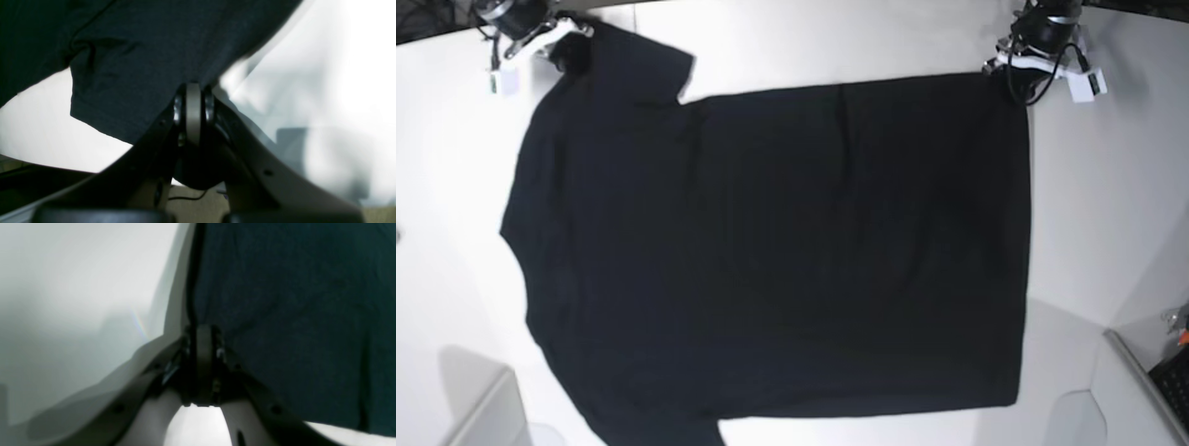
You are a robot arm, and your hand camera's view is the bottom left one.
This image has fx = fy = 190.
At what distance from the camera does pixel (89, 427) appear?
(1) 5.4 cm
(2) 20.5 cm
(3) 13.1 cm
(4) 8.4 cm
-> (1) 5.4 cm
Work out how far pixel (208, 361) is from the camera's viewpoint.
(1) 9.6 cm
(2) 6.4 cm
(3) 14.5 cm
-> (1) 9.6 cm
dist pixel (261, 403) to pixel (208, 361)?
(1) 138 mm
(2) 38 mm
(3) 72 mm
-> (2) 38 mm
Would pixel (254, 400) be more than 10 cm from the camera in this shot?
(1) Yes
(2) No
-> (2) No
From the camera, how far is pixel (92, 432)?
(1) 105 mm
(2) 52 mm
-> (2) 52 mm
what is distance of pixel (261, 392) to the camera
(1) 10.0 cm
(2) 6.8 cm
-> (2) 6.8 cm
